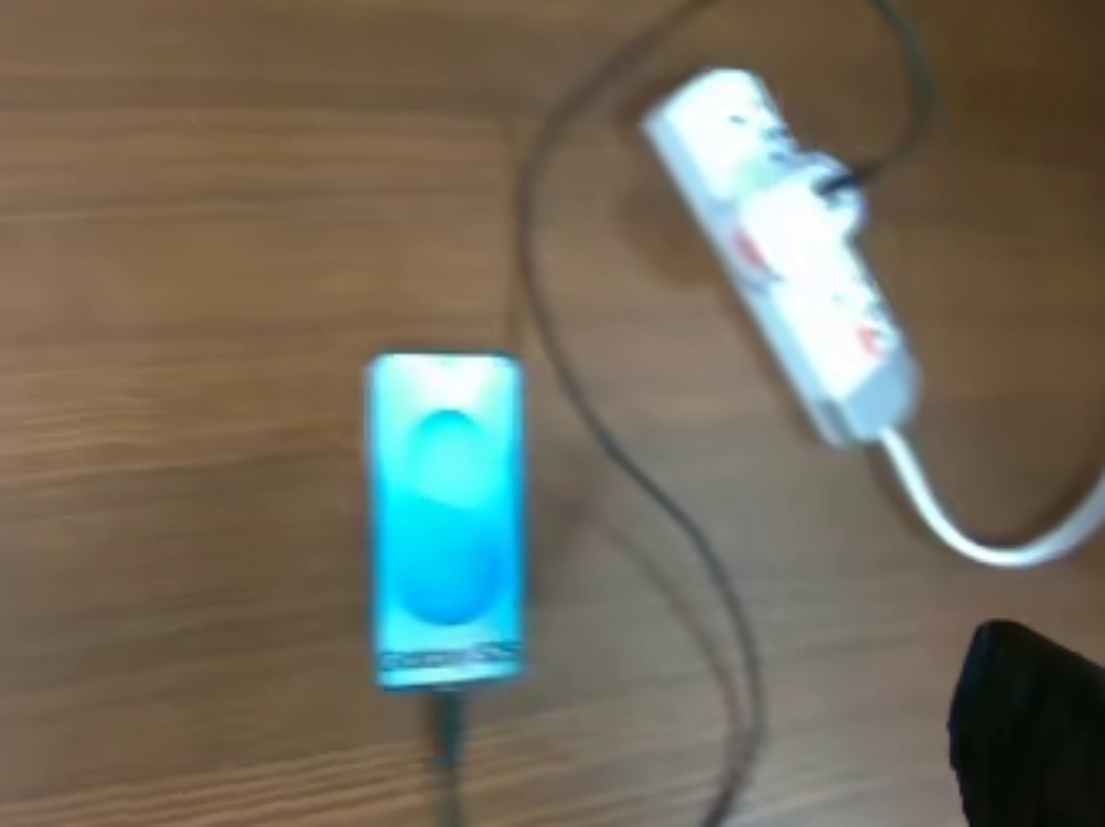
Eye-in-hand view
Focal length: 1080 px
the white power strip at (752, 180) grasp width = 6.8cm.
object length the white power strip at (752, 180) = 20.8cm.
